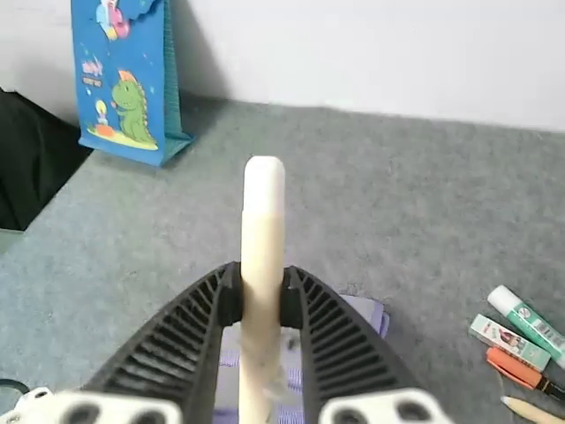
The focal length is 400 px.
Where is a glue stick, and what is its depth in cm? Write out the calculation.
Location: (526, 322)
Edges: (523, 334), (540, 316)
Span in the image = sqrt((540 - 523)^2 + (334 - 316)^2) = 25 px
Actual span ≈ 2.0 cm
Depth = focal length * actual span / span in the image = 400 * 2.0 / 25 = 32.0 cm
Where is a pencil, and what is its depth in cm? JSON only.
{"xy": [534, 409], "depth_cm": 30.5}
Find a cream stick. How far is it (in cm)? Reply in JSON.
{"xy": [262, 221], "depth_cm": 12.2}
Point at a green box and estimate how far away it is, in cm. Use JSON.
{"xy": [505, 340], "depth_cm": 32.9}
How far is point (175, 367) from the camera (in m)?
0.084
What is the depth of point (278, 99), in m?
0.626
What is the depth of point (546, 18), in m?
0.374
